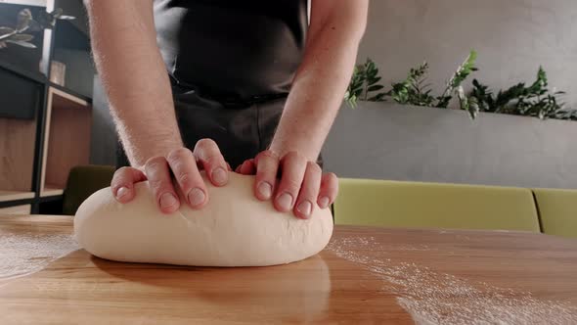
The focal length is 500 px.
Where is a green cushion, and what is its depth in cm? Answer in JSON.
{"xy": [433, 206], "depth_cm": 164.4}
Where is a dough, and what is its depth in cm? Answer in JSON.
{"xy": [199, 230], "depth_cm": 70.1}
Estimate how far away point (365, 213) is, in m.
1.633
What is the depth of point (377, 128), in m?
2.330
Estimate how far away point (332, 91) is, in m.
0.912
